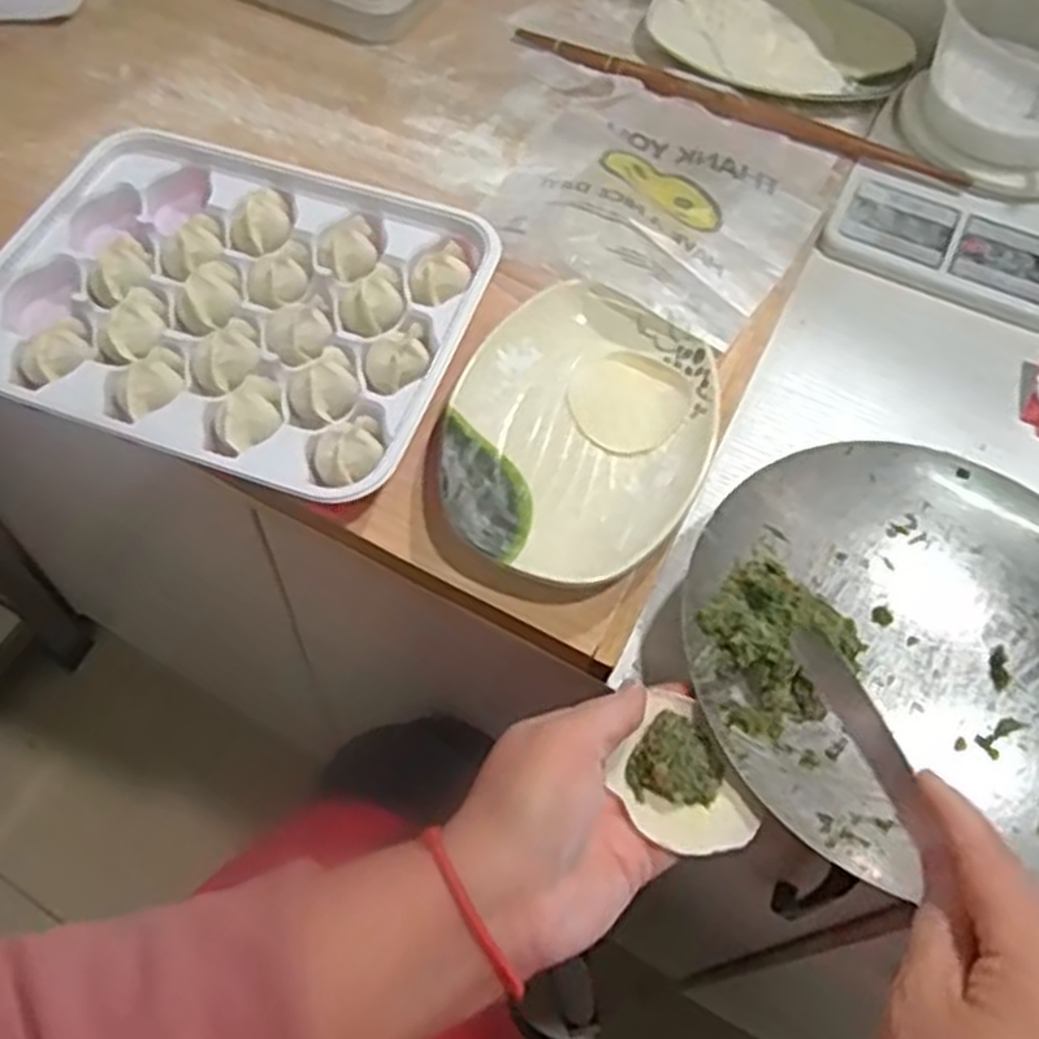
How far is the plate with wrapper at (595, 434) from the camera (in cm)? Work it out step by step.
Edges: (634, 302), (503, 567)
Physical size ≈ 16.3 cm
Size in the image = sqrt((634 - 503)^2 + (567 - 302)^2) = 296 px
Focal length ≈ 930 px
Distance = focal length * physical size / size in the image = 930 * 16.3 / 296 = 51.2 cm
